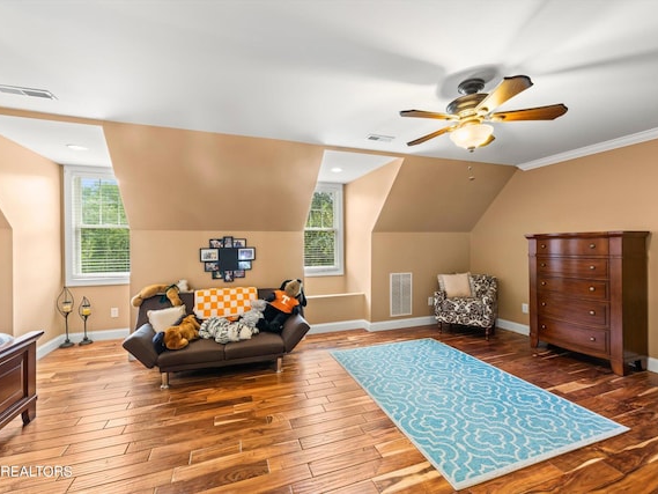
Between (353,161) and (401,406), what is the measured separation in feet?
9.60

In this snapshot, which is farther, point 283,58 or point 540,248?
point 540,248

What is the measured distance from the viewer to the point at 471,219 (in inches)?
208

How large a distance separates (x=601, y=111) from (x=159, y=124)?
13.3 feet

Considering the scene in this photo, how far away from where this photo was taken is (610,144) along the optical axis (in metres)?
3.52

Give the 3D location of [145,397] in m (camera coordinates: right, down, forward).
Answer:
(-1.66, 1.36, 2.88)

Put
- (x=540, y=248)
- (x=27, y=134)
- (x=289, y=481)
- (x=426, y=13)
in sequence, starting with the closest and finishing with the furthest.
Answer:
(x=426, y=13), (x=289, y=481), (x=27, y=134), (x=540, y=248)

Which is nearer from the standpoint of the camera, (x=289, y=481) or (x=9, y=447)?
(x=289, y=481)

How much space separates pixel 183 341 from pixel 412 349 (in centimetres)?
269

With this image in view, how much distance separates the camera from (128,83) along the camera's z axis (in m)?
2.28

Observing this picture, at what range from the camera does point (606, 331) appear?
3.24 m

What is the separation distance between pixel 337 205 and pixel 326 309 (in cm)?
186

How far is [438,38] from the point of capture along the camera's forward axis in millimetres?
1748

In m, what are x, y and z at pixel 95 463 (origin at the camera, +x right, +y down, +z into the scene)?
(-1.48, 1.37, 2.02)

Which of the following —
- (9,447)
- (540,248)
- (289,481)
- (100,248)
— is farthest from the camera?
(100,248)

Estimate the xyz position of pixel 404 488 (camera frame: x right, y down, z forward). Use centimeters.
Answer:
(43, 138, 177)

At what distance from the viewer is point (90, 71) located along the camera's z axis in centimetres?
211

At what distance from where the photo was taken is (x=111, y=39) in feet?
5.85

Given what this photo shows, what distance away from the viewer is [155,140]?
320 cm

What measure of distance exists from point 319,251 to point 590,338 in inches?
152

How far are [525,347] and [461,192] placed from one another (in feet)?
7.67

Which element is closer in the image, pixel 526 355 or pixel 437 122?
pixel 437 122

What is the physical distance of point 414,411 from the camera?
256 centimetres
